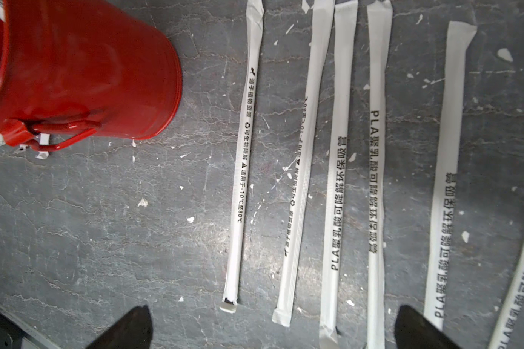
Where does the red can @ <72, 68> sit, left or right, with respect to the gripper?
left

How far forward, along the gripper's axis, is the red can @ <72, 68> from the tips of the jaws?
around 77 millimeters

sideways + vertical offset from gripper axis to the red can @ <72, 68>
left by 108 millimeters; up by 75 millimeters

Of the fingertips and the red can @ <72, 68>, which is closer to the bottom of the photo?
the fingertips

